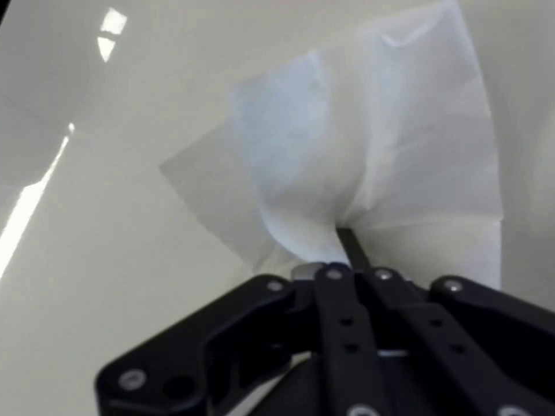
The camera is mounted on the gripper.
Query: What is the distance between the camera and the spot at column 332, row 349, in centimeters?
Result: Its depth is about 8.8 cm.
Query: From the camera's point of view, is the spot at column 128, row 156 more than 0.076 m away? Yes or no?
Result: yes
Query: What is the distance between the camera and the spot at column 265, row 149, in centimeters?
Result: Looks like 16.9 cm.
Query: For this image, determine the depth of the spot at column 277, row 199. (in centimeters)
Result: I'd estimate 17.0 cm.
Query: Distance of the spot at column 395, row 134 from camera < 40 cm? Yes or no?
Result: yes
